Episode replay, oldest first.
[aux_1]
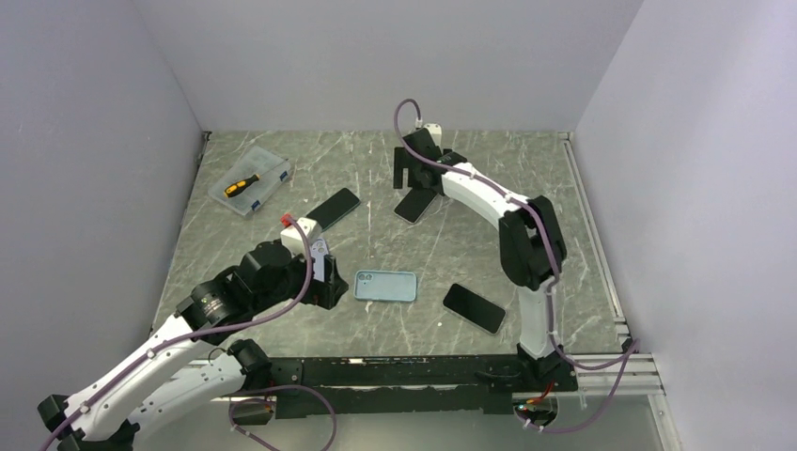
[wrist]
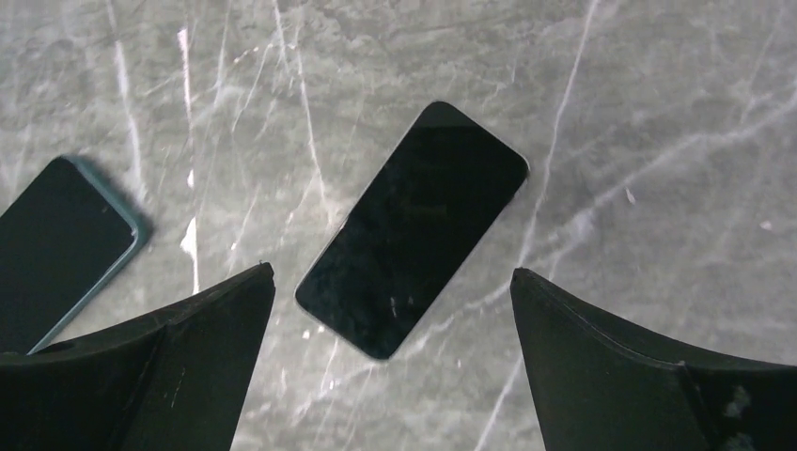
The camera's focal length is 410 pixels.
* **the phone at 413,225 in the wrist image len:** 148mm
